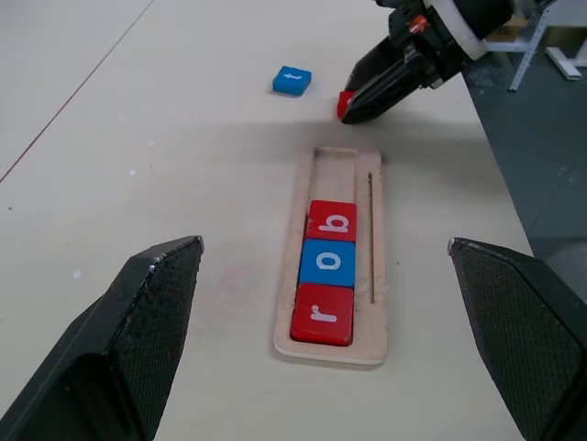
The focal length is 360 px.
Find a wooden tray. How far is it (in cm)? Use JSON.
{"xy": [343, 175], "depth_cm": 26.3}
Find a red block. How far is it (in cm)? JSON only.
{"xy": [323, 311], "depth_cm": 19.0}
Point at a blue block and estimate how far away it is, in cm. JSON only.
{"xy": [331, 254], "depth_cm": 21.3}
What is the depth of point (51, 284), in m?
0.21
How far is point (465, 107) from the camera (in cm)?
32.6
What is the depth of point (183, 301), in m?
0.09
